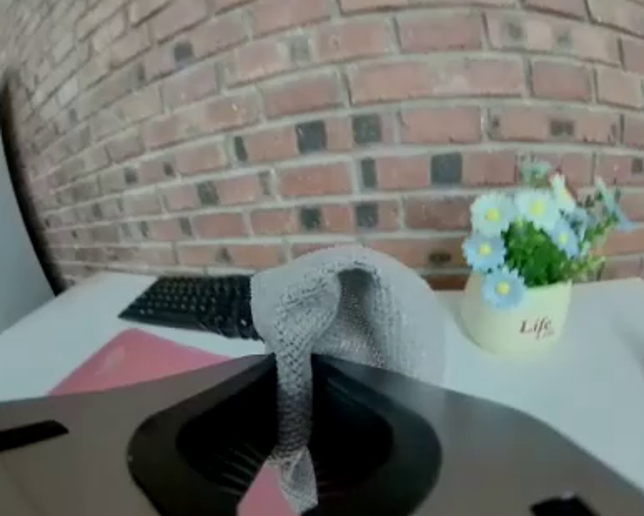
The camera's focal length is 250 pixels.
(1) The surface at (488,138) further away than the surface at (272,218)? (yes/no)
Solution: no
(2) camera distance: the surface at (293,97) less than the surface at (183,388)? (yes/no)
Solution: no
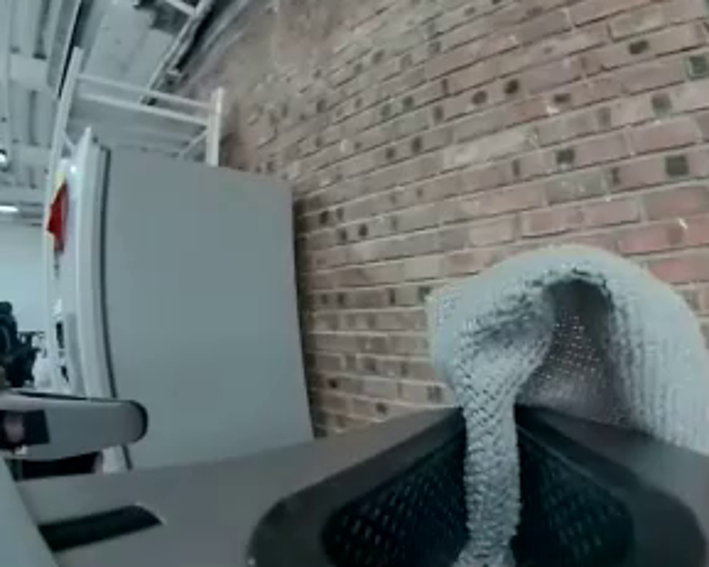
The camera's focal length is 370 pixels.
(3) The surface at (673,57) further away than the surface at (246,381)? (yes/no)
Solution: no
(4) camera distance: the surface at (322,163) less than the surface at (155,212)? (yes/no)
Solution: no
